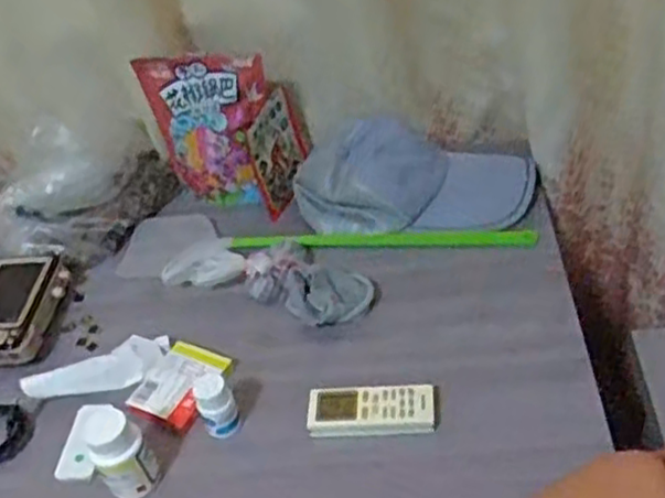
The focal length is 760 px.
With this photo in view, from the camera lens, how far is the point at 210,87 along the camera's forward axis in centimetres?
91.9

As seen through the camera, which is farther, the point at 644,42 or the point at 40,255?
the point at 40,255

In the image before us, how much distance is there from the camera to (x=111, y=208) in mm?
976

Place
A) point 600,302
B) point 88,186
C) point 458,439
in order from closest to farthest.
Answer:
point 458,439
point 88,186
point 600,302

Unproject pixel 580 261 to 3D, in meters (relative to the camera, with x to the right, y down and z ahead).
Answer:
(0.343, 0.017, 1.034)

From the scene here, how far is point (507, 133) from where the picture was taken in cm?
105.5

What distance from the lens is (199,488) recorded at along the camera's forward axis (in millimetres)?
717

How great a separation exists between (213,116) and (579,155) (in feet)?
1.479

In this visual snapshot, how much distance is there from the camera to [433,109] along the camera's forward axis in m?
1.063

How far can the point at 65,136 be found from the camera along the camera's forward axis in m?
0.899

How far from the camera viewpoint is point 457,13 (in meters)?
0.906

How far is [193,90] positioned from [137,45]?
0.077 meters

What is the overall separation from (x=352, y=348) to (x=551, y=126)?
1.386 feet

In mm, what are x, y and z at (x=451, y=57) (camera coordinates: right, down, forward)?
(156, -248, 999)

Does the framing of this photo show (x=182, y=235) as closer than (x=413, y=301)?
No

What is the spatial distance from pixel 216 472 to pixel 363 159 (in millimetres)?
408

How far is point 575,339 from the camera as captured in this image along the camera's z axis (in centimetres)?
77.9

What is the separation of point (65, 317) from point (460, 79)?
579 mm

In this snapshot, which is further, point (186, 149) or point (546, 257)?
point (186, 149)

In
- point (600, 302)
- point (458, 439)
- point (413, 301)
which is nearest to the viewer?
point (458, 439)

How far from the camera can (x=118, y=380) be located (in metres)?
0.809

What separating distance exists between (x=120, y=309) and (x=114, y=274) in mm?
54

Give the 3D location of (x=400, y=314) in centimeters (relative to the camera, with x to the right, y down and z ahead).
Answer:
(7.5, 7.2, 82.9)
